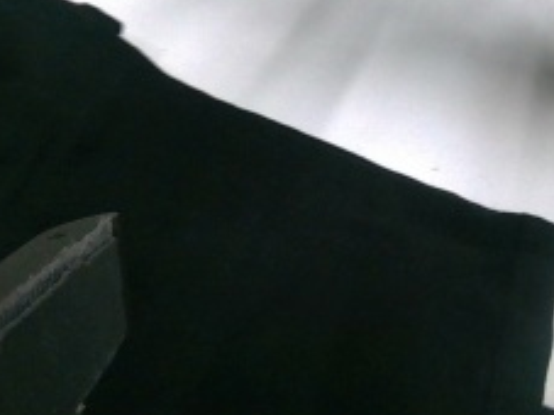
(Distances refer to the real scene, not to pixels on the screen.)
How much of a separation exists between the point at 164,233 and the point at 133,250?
0.48 inches

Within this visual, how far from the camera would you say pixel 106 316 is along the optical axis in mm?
82

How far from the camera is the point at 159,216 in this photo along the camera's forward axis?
195mm

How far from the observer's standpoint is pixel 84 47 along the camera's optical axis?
229 mm

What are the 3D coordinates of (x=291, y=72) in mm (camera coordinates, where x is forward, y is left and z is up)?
(257, -8, 66)

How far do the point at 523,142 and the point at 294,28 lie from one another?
0.431ft

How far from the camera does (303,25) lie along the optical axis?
27.7 centimetres

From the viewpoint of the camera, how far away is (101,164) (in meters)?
0.205

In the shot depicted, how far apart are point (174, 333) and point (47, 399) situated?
0.103 meters

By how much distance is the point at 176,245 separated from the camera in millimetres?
188

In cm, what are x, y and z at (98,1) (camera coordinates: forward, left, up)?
(26.5, 8.5, 10.0)

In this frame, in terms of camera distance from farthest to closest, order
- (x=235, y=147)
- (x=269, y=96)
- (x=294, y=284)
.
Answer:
(x=269, y=96) > (x=235, y=147) > (x=294, y=284)

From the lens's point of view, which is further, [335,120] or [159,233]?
[335,120]

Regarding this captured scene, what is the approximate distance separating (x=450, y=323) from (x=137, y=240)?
11.3 cm

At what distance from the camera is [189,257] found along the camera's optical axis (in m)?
0.186

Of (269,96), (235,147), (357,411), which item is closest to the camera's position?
(357,411)

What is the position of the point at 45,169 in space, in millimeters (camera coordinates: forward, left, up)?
(199, 82, 14)

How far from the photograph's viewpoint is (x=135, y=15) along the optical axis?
0.263 m

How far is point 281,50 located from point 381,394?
0.172 m

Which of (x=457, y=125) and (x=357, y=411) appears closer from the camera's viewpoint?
(x=357, y=411)

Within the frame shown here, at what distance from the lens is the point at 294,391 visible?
0.164m

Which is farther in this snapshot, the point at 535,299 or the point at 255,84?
the point at 255,84

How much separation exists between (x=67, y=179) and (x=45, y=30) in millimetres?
71
